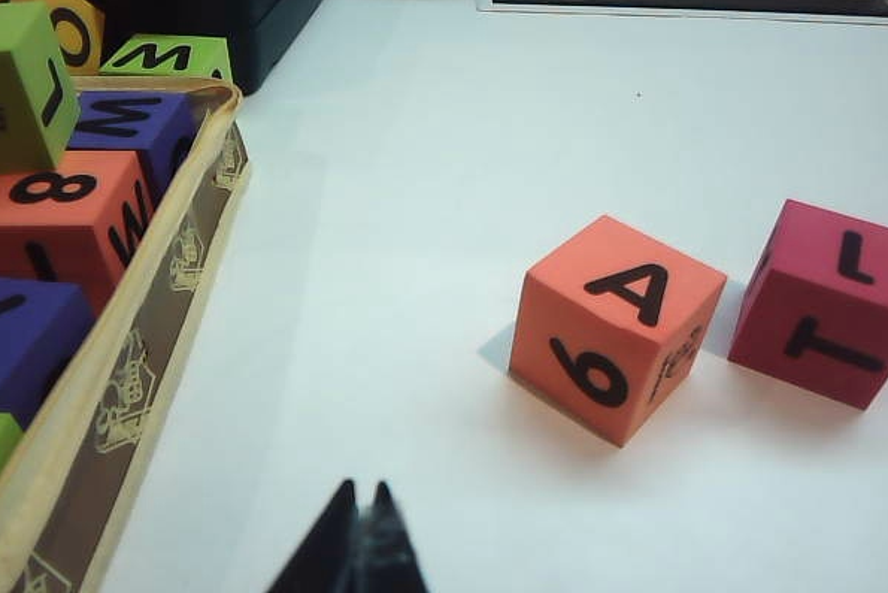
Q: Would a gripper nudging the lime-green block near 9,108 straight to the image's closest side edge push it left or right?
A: left
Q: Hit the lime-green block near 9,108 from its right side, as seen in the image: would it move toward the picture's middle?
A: no
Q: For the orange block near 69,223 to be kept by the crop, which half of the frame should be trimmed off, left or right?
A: right
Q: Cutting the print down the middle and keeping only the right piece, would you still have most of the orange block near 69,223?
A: no
